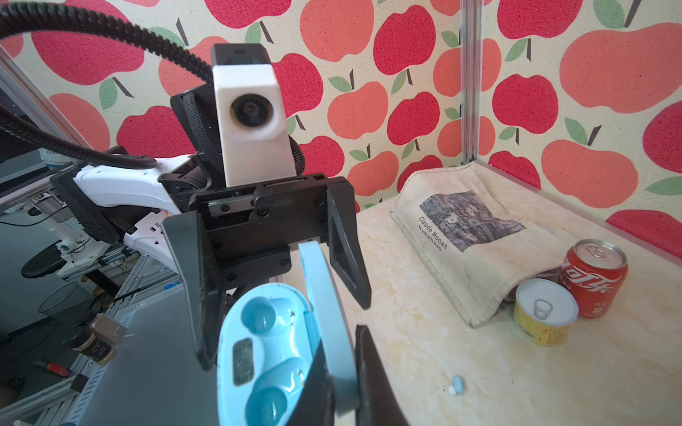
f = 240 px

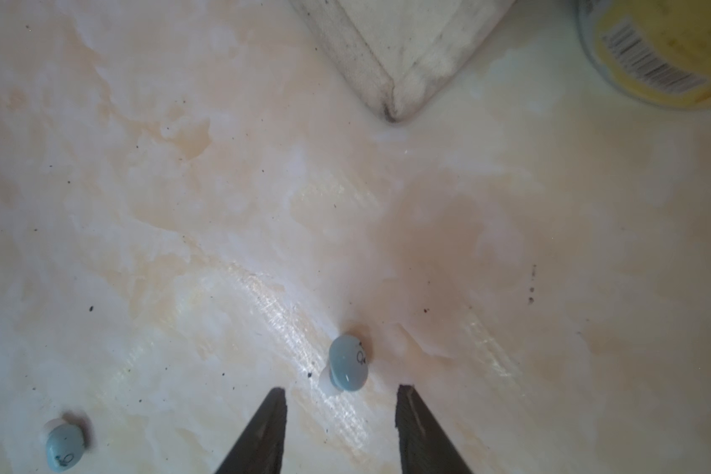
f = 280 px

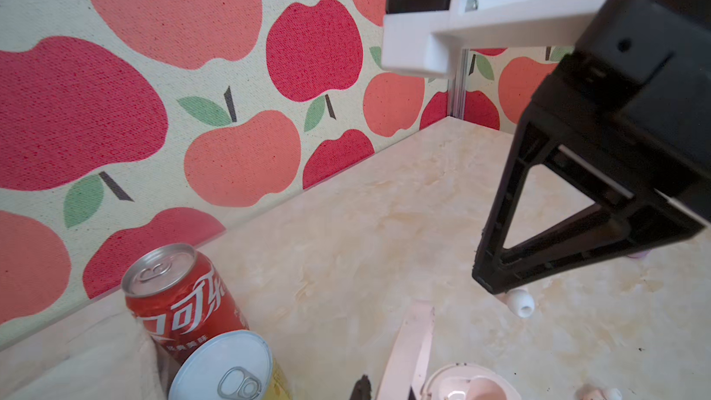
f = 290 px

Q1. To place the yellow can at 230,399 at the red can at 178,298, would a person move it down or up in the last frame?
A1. Up

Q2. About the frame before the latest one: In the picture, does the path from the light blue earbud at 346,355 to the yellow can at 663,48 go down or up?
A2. Up

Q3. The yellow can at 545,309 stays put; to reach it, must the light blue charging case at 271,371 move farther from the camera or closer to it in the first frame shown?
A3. Farther

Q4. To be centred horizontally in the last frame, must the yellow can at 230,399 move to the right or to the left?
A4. Right

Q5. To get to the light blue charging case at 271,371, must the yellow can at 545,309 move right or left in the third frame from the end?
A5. Left

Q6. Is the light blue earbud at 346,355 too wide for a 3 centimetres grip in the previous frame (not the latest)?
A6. No

